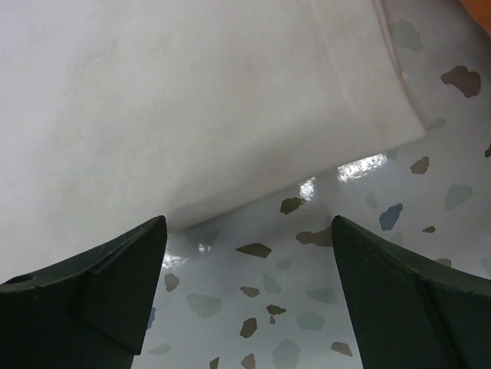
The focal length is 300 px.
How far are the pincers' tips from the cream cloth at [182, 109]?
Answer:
6.5 cm.
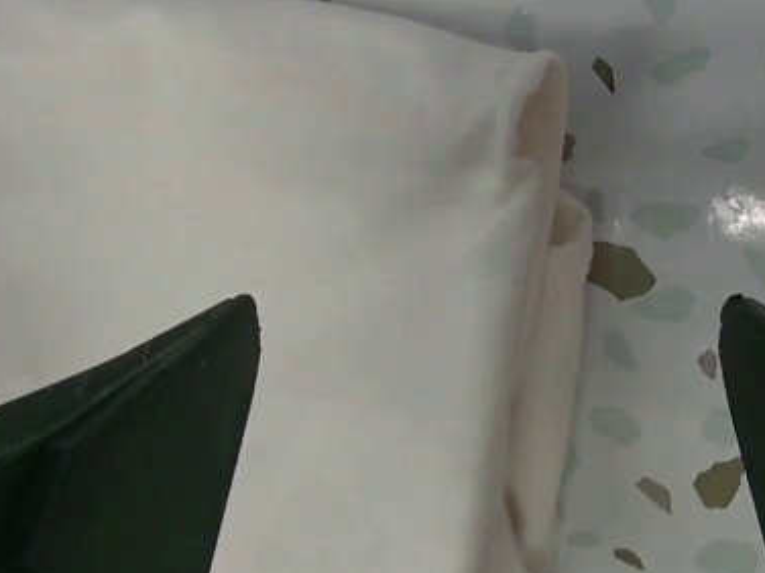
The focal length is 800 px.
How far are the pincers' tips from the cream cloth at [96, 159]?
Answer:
16.8 cm.
